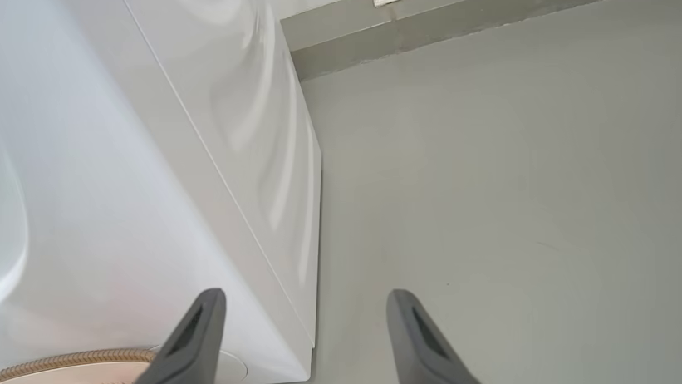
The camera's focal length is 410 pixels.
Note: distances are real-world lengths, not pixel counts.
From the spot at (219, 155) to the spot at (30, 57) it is 0.124 meters.
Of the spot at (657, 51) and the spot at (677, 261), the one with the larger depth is the spot at (657, 51).
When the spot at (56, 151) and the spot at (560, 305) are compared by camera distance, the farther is the spot at (560, 305).
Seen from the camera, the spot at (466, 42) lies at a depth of 0.852 meters.
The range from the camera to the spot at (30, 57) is 0.173 meters.
